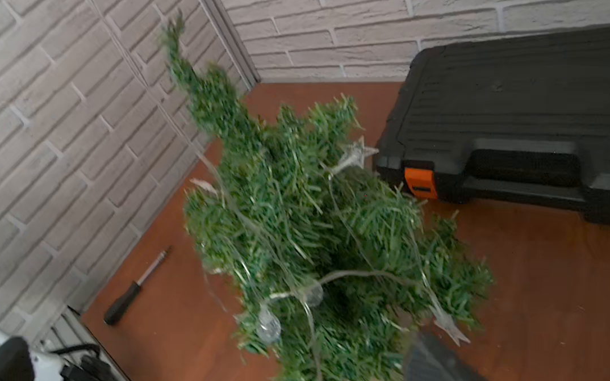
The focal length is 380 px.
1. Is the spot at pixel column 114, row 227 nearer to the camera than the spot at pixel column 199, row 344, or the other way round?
The spot at pixel column 199, row 344, I think.
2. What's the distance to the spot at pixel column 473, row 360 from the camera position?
Somewhere near 48.7 cm.
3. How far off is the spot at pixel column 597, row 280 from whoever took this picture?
49.5 cm from the camera.
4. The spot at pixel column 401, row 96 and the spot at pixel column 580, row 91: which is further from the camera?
Probably the spot at pixel column 401, row 96.
